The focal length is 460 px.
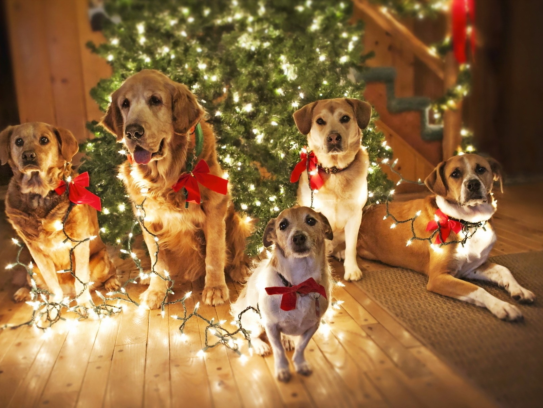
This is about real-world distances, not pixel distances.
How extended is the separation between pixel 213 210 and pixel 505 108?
10.3 ft

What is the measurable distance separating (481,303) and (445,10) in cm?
295

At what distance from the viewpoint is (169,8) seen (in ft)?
9.91

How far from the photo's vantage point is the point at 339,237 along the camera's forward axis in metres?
3.14

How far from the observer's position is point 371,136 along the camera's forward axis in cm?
319

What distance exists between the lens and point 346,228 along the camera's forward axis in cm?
290

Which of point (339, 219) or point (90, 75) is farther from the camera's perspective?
point (90, 75)

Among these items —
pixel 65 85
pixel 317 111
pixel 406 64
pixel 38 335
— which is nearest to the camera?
pixel 38 335

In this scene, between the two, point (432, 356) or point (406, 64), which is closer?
point (432, 356)

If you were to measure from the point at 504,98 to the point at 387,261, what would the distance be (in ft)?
7.40

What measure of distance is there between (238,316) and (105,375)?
615mm

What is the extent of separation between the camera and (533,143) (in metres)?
4.65

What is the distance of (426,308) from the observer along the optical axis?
7.74ft

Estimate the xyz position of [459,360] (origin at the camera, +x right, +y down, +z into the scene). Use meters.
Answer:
(0.75, 0.63, 1.85)

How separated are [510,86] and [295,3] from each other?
2.26 m

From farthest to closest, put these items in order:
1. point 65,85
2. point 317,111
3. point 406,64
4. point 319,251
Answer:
1. point 406,64
2. point 65,85
3. point 317,111
4. point 319,251

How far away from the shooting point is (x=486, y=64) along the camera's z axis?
4.13m

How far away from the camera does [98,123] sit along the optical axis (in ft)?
8.25

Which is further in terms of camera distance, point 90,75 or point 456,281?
point 90,75

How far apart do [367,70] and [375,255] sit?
139 cm

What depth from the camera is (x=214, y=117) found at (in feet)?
10.1

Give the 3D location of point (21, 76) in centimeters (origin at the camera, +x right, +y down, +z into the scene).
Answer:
(-206, -105, 372)

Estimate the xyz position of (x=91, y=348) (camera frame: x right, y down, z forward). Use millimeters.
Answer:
(-849, 680, 2128)
